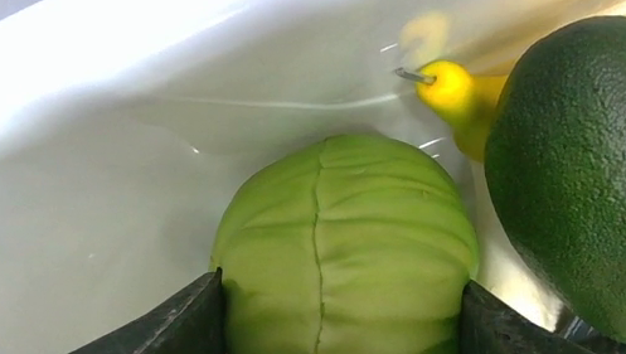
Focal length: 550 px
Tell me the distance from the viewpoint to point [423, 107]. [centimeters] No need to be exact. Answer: approx. 16cm
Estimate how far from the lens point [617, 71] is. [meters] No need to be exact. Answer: approx. 0.11m
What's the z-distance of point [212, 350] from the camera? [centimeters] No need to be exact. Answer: approx. 13cm
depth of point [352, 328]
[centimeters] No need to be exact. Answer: approx. 12cm
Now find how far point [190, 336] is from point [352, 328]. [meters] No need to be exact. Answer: approx. 0.03m
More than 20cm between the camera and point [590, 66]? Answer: no
